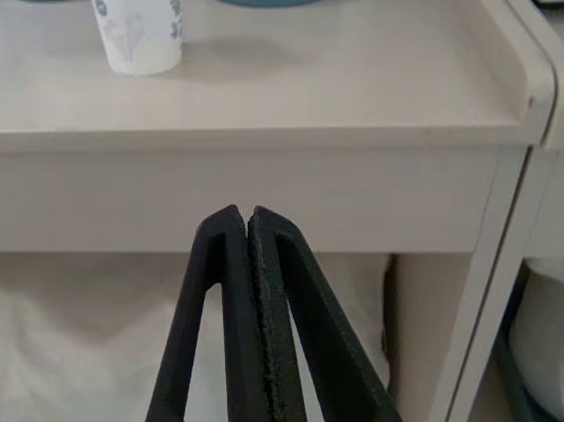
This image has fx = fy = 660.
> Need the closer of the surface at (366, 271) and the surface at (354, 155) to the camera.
the surface at (354, 155)
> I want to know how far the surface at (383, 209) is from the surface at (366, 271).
about 299 millimetres
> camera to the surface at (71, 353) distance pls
about 677 millimetres
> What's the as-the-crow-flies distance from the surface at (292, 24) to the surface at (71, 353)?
about 402 millimetres
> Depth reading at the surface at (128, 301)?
about 686 millimetres
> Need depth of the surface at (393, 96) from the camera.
about 434 millimetres
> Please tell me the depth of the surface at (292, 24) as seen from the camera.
about 529 millimetres
